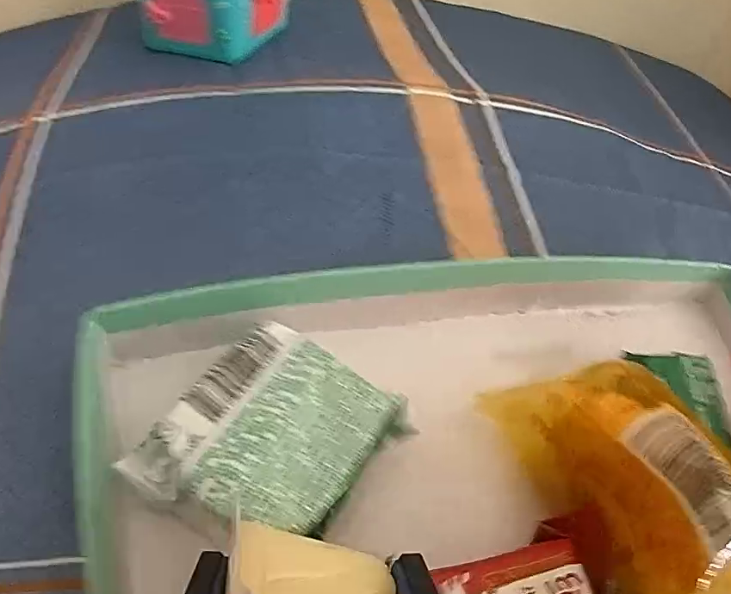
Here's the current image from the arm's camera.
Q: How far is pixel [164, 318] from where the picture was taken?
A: 15.8 cm
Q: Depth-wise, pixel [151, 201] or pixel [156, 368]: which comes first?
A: Pixel [156, 368]
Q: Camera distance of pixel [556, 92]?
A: 32.7 cm
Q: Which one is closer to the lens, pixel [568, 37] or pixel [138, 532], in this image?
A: Pixel [138, 532]
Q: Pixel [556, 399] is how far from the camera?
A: 15.4 cm
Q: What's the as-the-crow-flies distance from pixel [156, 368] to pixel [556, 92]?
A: 30.6 cm
